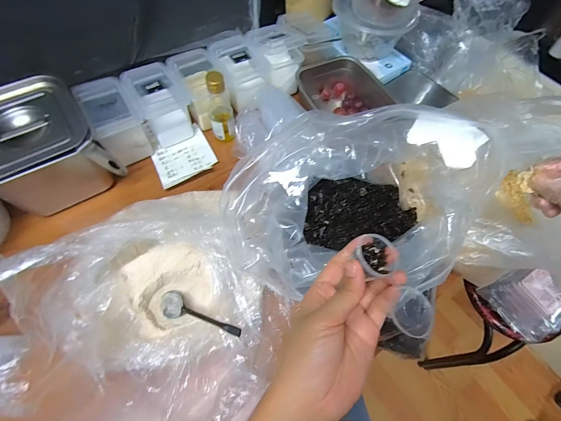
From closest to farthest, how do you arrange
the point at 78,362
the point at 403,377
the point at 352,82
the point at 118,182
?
the point at 78,362 → the point at 118,182 → the point at 352,82 → the point at 403,377

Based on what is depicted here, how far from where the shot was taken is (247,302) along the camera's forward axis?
1.227 feet

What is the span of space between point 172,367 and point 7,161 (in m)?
0.353

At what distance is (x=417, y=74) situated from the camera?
0.640m

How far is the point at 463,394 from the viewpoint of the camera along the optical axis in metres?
1.094

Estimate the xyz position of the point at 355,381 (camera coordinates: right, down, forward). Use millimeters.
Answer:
(61, 139, 228)

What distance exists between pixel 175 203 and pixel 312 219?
0.209m

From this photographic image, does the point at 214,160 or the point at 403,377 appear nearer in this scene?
the point at 214,160

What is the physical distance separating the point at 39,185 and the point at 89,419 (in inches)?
14.23

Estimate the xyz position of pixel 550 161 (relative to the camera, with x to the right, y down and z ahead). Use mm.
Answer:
(255, -47, 267)

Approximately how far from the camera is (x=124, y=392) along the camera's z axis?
324 millimetres

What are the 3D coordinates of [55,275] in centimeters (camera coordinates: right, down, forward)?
(-25.6, 7.3, 32.1)

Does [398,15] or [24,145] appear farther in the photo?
[398,15]

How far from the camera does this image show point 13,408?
0.238 m

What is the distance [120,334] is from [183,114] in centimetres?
37.3

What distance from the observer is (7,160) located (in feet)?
1.261

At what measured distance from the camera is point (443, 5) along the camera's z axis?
29.12 inches

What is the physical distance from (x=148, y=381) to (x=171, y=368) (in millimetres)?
29

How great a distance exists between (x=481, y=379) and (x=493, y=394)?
6.1 cm

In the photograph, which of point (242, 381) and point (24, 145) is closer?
point (242, 381)

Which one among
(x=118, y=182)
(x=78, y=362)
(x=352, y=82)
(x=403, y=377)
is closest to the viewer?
(x=78, y=362)

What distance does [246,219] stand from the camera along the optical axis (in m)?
0.330

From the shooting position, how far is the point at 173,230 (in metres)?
0.339
